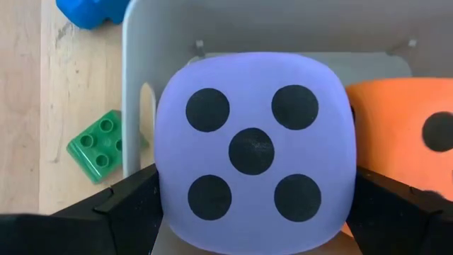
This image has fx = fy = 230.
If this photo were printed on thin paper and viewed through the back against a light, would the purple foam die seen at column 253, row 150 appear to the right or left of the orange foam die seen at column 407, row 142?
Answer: Right
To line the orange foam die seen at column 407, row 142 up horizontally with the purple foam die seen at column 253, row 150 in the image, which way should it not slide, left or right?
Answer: Right
